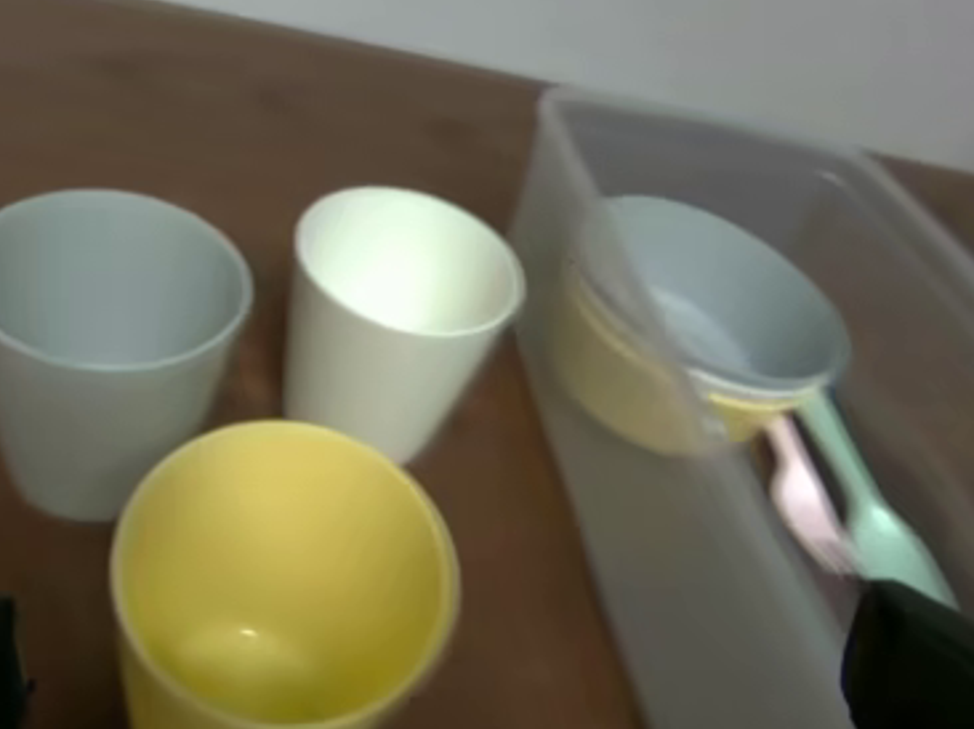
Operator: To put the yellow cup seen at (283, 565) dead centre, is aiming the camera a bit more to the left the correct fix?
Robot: Yes.
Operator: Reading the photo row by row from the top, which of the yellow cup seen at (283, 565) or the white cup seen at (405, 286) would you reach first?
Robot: The white cup.
